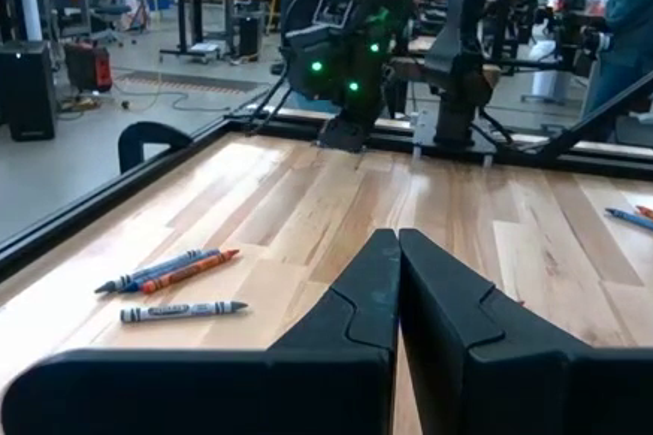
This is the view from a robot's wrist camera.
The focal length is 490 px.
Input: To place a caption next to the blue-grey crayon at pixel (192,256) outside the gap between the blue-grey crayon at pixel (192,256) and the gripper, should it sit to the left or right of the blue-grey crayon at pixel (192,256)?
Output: Left
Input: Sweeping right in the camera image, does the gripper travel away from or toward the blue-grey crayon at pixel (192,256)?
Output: Away from
